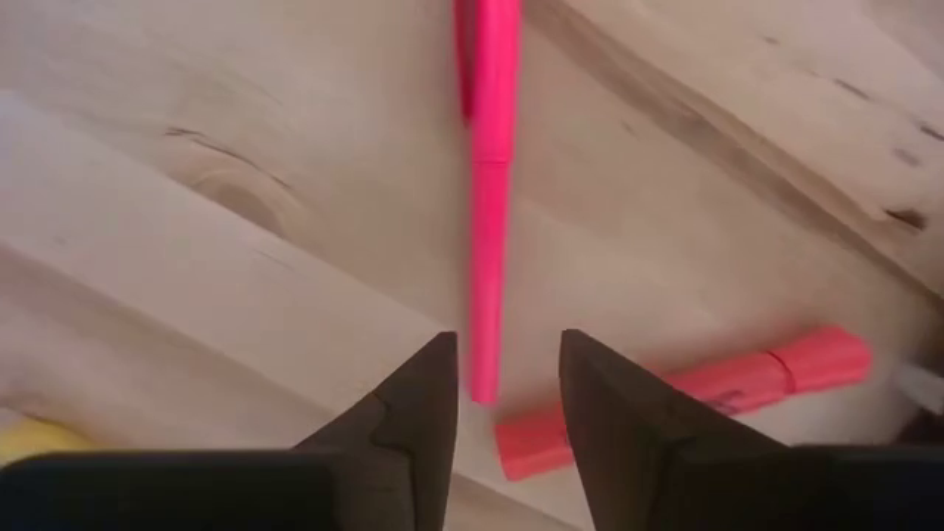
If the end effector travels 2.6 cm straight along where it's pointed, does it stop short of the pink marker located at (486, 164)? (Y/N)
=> Y
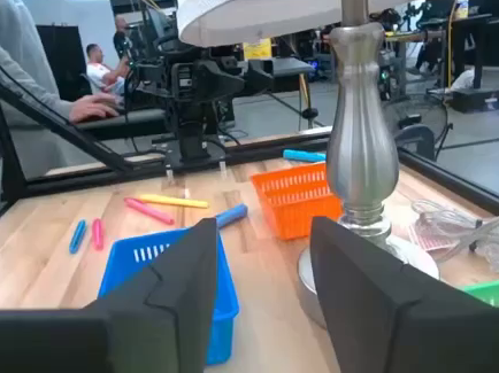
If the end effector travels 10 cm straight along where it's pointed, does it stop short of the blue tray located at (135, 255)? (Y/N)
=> Y
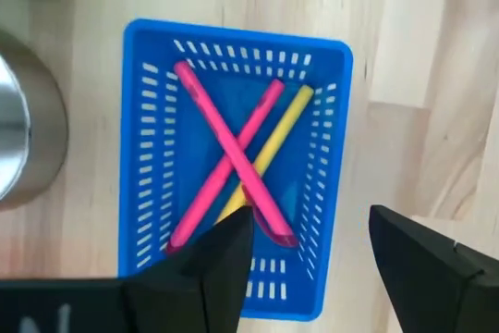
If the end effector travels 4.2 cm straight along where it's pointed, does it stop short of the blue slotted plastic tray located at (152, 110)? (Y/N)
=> Y
